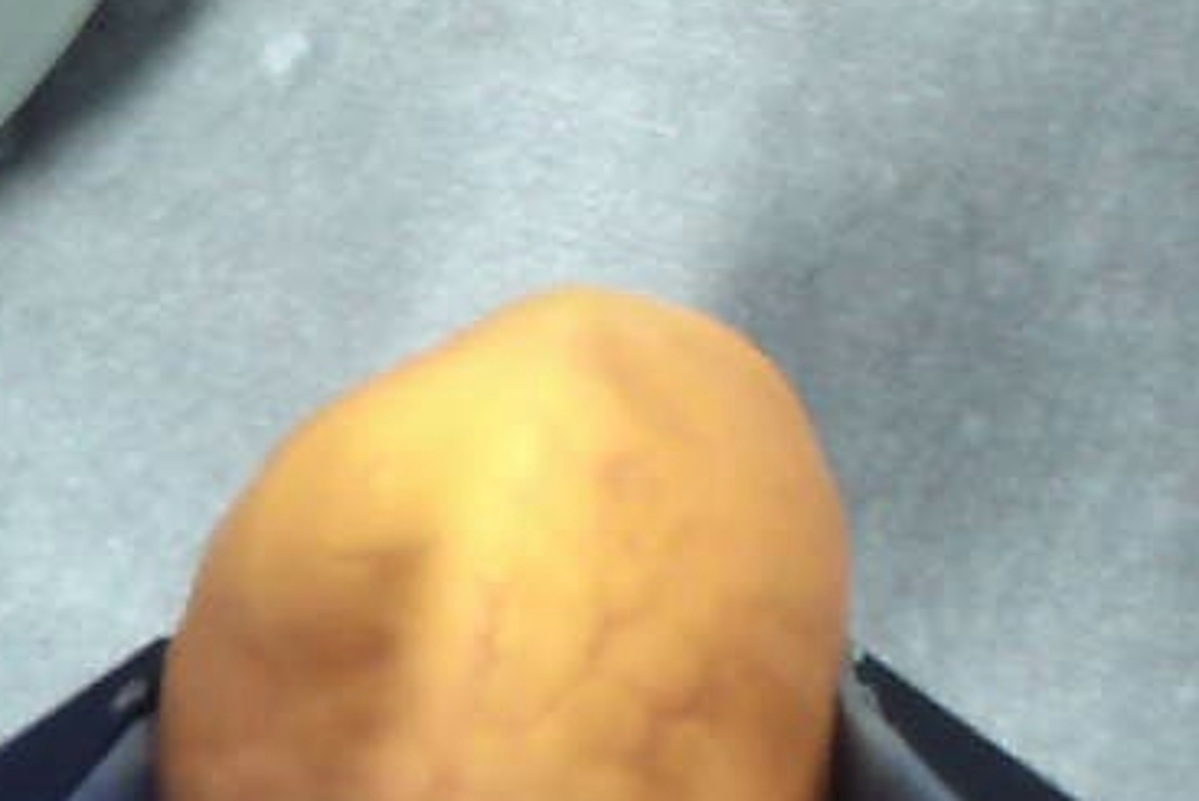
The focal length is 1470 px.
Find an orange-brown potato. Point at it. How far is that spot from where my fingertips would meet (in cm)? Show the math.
Where the fingertips would meet: pixel (498, 678), depth ≈ 13.4 cm
Orange-brown potato: pixel (498, 694), depth ≈ 9.2 cm
Ahead = object depth − fingertip depth = 9.2 − 13.4 = -4.2 cm
Right of the fingertips ≈ 0.0 cm
Down from the fingertips ≈ -0.7 cm
Total distance = √(ahead² + right² + down²) = √((-4.2)² + 0.0² + (-0.7)²) = 4.3 cm
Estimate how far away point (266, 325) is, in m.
0.262
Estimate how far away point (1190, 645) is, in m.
0.240
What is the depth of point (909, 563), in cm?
24.6
